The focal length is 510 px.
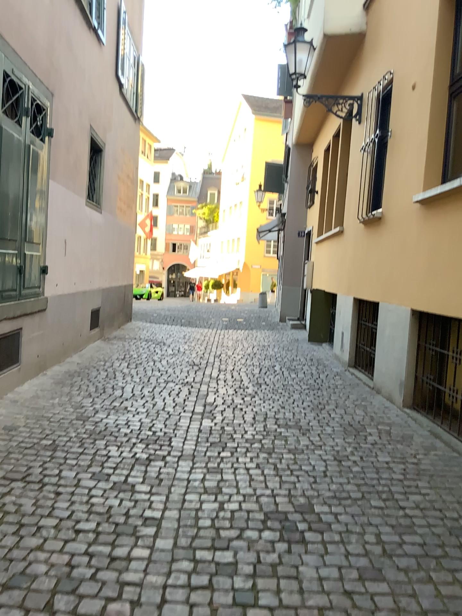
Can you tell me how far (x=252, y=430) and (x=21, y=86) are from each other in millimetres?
3652

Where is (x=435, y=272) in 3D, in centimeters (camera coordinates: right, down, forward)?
(185, -26, 459)

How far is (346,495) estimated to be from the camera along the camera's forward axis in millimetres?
2969

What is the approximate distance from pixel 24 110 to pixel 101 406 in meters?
2.82

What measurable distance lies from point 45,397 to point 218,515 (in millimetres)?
2476

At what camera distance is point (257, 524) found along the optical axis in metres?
2.60

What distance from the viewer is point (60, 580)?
206 cm

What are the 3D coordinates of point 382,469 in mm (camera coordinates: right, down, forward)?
(1014, 1116, 3389)

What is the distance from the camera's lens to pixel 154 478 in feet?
10.3

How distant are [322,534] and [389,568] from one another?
36cm

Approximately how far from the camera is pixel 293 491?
3.02 meters

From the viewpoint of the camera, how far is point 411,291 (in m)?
4.89

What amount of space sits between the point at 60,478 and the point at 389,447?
7.67 feet

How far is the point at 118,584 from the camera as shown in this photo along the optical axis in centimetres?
207

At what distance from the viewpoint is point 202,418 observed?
14.3 ft

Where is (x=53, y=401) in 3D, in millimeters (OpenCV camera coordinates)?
(-1547, 879, 4453)

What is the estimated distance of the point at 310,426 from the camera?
4254 mm
